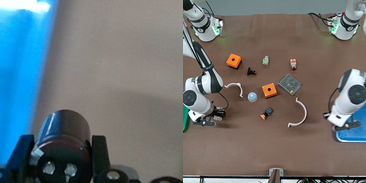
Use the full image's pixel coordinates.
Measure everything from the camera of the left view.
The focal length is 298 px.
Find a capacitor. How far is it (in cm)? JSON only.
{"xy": [63, 133], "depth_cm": 14.2}
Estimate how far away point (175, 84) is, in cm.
29.1
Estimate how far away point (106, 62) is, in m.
0.29
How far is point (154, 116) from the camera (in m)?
0.29
